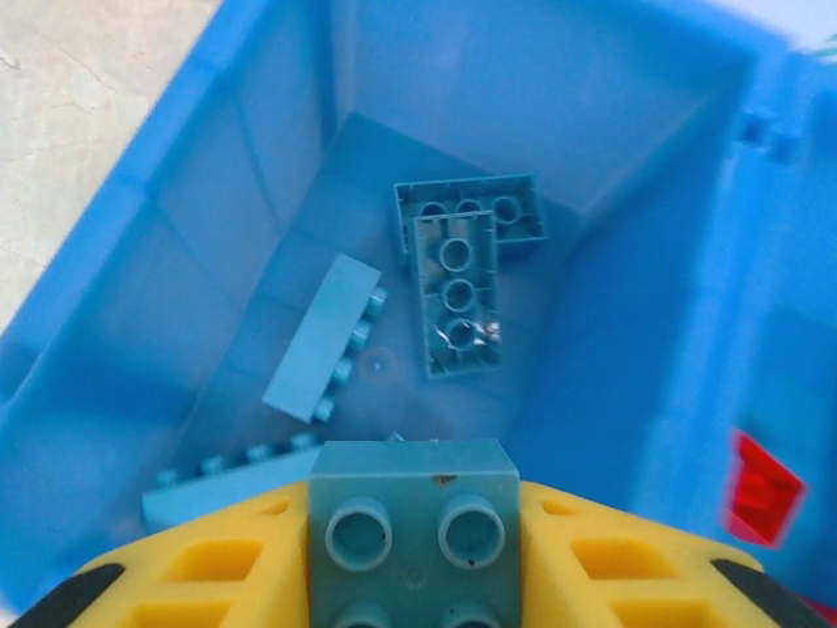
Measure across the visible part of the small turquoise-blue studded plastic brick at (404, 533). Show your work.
True size ~ 3.1 cm
Edge pixels: (309, 533), (518, 533)
Size in the image = 518 - 309 = 209 px
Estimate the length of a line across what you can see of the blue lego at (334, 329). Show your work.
True size ~ 6.4 cm
Edge pixels: (292, 415), (366, 266)
Size in the image = sqrt((366 - 292)**2 + (415 - 266)**2) = 166 px
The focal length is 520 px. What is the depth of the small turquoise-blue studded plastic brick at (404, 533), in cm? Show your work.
Depth = focal length * true size / size in the image = 520 * 3.1 / 209 = 7.7 cm
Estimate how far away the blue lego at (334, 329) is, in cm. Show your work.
Depth = focal length * true size / size in the image = 520 * 6.4 / 166 = 20.0 cm
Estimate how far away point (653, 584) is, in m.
0.06
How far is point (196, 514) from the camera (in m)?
0.17
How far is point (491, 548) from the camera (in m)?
0.07
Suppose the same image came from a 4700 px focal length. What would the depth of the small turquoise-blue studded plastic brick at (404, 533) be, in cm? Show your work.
Depth = focal length * true size / size in the image = 4700 * 3.1 / 209 = 69.7 cm
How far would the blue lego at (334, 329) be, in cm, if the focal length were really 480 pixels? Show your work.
Depth = focal length * true size / size in the image = 480 * 6.4 / 166 = 18.5 cm
